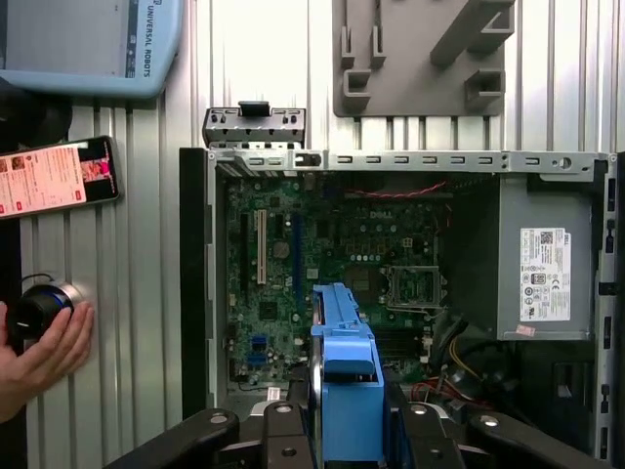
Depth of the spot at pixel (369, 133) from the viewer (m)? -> About 0.469 m
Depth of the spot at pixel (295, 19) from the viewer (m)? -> About 0.465 m
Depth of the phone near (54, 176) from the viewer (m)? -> About 0.461 m
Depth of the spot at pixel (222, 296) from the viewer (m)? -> About 0.389 m
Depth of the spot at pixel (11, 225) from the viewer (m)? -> About 0.474 m
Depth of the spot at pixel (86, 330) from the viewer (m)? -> About 0.462 m
